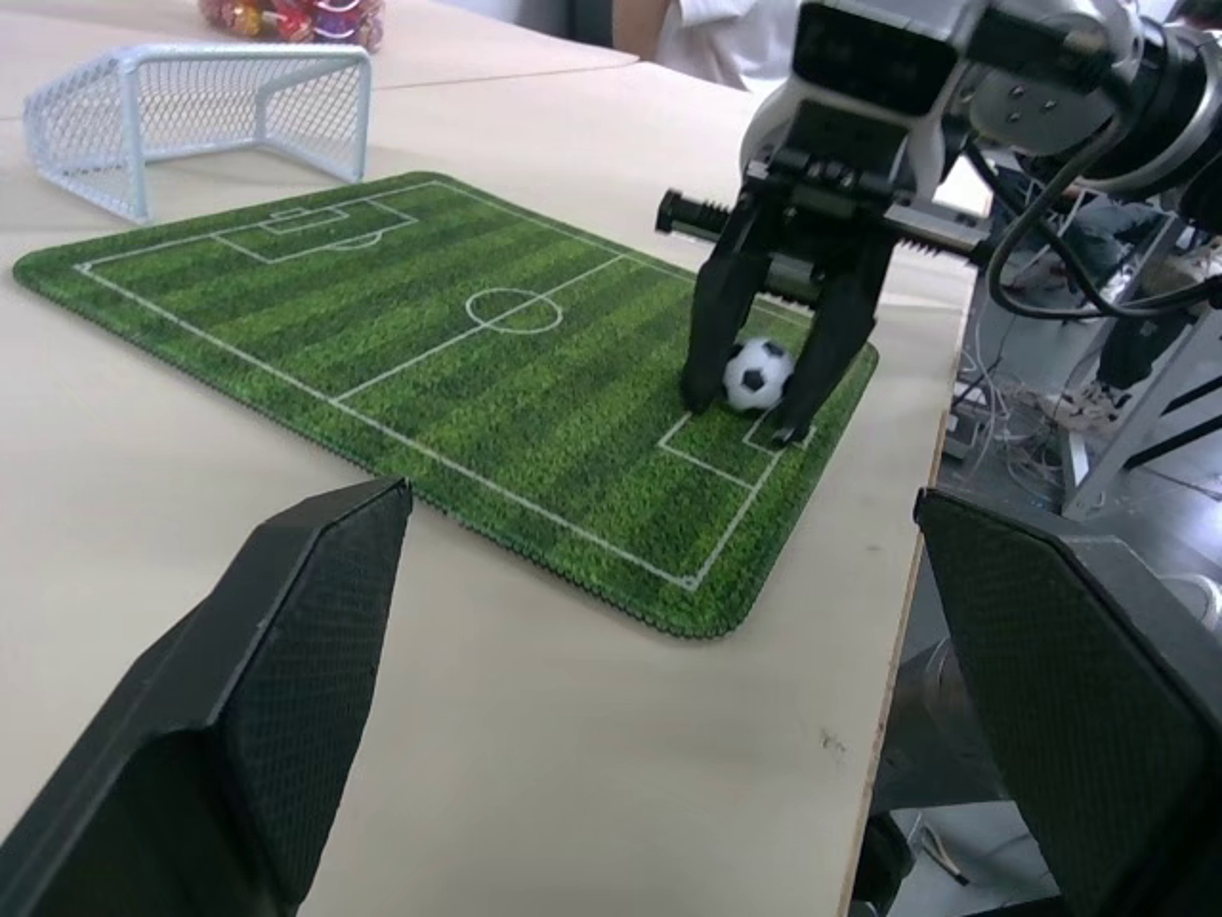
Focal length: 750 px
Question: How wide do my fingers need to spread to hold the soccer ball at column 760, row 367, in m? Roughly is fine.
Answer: I'd say 0.02 m.

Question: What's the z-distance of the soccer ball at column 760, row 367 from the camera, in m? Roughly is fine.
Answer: The depth is 0.24 m.

